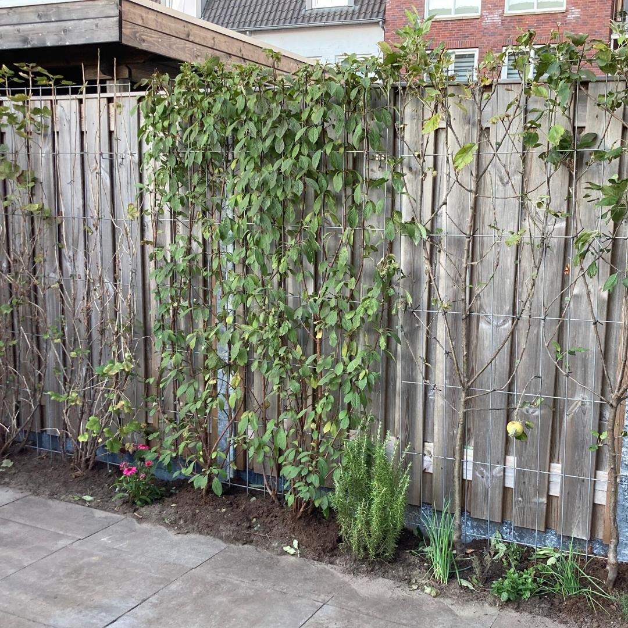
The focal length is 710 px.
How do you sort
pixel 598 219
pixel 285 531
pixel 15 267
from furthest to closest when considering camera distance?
1. pixel 15 267
2. pixel 285 531
3. pixel 598 219

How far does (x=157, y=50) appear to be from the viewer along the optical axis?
17.1 ft

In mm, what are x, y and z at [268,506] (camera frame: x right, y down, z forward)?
(-246, 1040, 3822)

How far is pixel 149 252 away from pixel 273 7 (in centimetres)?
1739

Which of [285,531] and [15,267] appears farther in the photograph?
[15,267]

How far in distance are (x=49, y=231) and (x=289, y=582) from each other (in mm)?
2621

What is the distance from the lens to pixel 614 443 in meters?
2.92

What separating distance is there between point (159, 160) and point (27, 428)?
83.1 inches

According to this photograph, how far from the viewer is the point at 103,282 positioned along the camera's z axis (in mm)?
4230

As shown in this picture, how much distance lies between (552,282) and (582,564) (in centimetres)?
126

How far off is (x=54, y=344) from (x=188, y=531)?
5.13 ft

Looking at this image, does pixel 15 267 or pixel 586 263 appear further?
pixel 15 267

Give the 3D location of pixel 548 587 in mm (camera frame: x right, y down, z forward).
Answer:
(998, 1164, 3014)

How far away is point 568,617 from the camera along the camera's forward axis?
2.84 metres

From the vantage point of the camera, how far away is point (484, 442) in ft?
11.0

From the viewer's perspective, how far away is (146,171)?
4051mm

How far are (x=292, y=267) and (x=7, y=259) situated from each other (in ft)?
6.69

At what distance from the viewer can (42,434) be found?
4.73 m

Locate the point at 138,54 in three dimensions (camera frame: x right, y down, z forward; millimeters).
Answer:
(-1336, -1967, 5379)

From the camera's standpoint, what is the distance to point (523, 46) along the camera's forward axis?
9.57 ft

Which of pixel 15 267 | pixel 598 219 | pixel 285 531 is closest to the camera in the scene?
pixel 598 219

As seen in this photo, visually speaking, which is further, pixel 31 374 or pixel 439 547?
pixel 31 374

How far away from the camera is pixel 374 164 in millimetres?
3395
